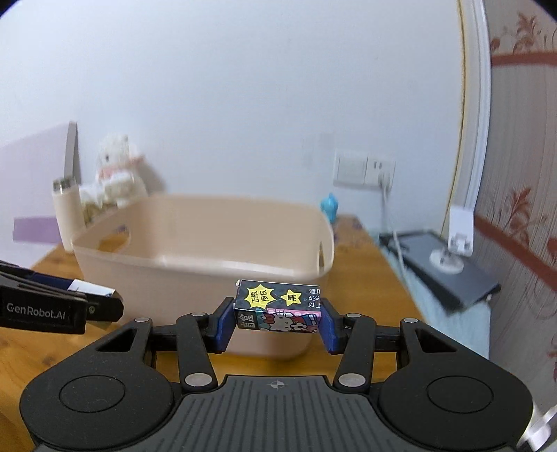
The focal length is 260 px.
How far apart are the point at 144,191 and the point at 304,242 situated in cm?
49.2

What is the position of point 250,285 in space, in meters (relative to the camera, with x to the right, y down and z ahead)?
(-0.014, 0.023, 0.142)

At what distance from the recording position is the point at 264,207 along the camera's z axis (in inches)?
15.15

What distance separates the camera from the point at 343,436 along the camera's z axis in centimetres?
3.9

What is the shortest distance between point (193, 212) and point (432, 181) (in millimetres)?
672

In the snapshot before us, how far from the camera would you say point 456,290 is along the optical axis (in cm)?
45.9

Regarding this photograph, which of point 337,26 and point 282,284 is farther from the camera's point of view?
point 337,26

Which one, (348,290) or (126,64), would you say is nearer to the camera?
(348,290)

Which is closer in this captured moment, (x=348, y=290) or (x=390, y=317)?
(x=390, y=317)

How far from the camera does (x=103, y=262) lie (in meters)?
0.21

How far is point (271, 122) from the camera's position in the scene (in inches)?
23.94

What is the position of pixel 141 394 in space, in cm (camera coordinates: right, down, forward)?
(-3.1, 3.5, 4.7)

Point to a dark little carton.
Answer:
[279,306]

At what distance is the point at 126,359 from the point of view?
6.0cm

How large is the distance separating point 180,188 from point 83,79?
50.6 centimetres

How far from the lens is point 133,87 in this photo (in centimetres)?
54.4

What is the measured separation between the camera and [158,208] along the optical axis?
1.298 feet

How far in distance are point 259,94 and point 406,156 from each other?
1.416 ft
